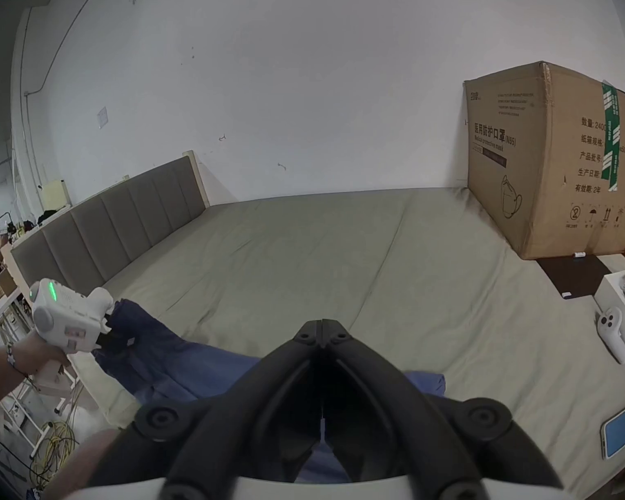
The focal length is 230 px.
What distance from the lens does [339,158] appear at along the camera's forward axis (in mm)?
1047

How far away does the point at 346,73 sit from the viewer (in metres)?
0.815

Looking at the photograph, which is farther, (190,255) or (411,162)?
(411,162)

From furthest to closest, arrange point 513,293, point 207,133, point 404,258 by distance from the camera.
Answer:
point 207,133, point 404,258, point 513,293

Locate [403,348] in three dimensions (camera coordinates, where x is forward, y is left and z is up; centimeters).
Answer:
(36.6, -15.7, -17.5)

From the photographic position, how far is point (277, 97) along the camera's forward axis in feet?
3.125

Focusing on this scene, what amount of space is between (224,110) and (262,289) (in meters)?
1.039

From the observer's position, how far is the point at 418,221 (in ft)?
2.379

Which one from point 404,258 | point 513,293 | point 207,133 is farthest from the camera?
point 207,133

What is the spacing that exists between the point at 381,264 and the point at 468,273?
8.72 inches

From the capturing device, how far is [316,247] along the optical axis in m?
0.708

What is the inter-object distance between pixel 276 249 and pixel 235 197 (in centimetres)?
76.5

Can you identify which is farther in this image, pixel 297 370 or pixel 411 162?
pixel 411 162

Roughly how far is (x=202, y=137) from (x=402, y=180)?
3.793 ft

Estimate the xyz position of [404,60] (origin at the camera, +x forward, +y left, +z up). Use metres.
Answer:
(0.708, -0.391, 0.798)

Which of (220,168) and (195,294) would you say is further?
(220,168)

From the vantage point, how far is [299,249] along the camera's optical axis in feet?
2.357

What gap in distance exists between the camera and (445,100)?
2.467 feet

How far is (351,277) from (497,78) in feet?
2.460

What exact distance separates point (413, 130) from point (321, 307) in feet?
2.856

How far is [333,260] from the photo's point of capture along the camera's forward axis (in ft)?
2.081

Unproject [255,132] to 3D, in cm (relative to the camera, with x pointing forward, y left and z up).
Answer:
(108.6, 30.4, 60.6)

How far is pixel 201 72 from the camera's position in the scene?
3.104 ft
